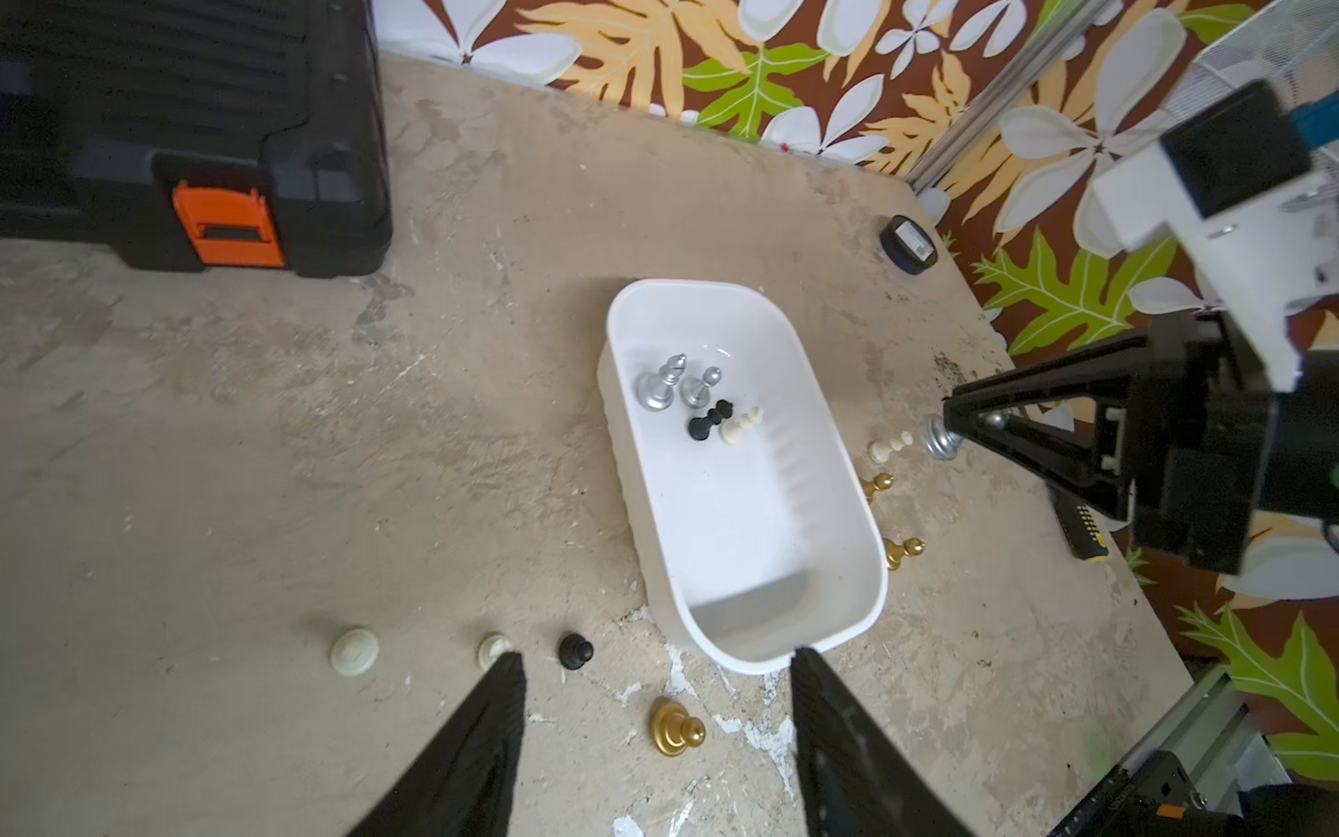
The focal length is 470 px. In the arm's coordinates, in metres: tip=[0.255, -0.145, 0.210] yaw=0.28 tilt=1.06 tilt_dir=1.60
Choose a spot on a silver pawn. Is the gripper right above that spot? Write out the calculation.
Silver pawn: at (657, 381)
Where the gripper would land: (512, 698)
Error right in the picture ≈ 0.071 m
Error up in the picture ≈ 0.192 m
Picture right, in the arm's axes = (cos(yaw), sin(yaw)) = (cos(0.28), sin(0.28)) = (0.961, 0.276)
Picture up, in the arm's axes = (-sin(yaw), cos(yaw)) = (-0.276, 0.961)
Move = error right × picture right + error up × picture up = 0.071 × (0.961, 0.276) + 0.192 × (-0.276, 0.961) = (0.015, 0.204) m
New position = tip + move = (0.255, -0.145) + (0.015, 0.204) = (0.270, 0.059) m
Distance to move = √(0.015² + 0.204²) = 0.205 m
Lined up (within 0.02 m)? 0.205 ≥ 0.02, so no
